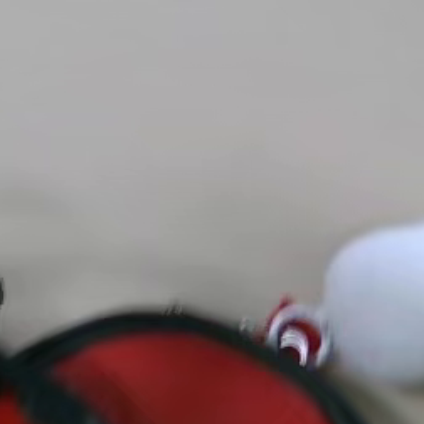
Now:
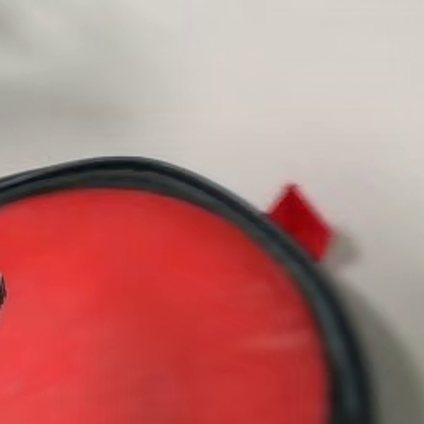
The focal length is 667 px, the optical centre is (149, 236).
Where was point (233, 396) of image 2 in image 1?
out of view
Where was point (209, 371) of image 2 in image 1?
out of view
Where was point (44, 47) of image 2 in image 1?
out of view
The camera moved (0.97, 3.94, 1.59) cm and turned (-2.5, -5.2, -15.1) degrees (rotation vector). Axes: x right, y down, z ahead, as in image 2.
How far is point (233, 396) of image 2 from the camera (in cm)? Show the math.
Same point in image 1: out of view, so can't triangulate
Estimated depth ≈ 18.2 cm
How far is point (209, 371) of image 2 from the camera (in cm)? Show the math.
Same point in image 1: out of view, so can't triangulate
Estimated depth ≈ 18.8 cm
